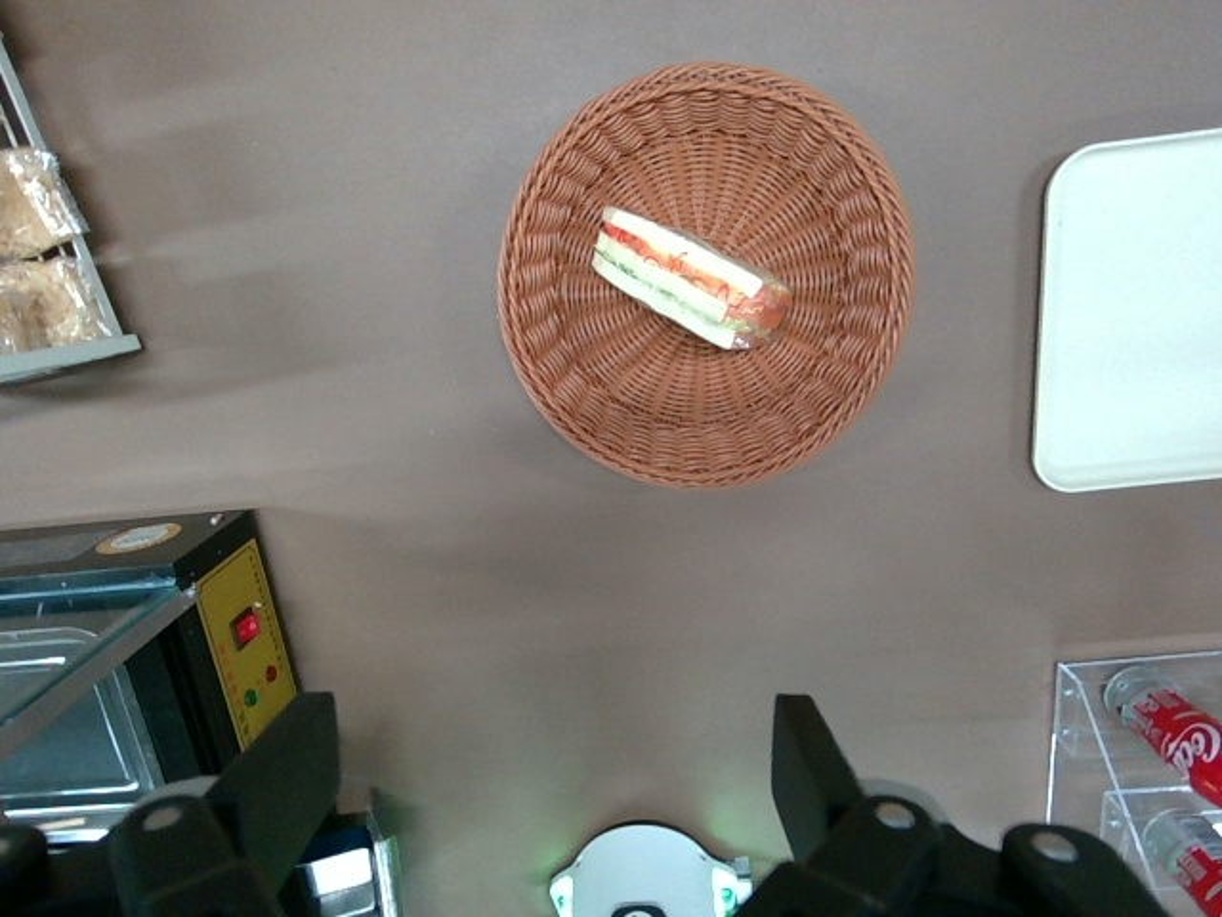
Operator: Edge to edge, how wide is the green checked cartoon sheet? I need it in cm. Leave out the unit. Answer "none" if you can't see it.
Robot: none
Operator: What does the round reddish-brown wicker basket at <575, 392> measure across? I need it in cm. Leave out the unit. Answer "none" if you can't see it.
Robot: 29.1
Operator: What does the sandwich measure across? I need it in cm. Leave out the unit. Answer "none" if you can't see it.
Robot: 5.3
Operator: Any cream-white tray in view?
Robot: Yep
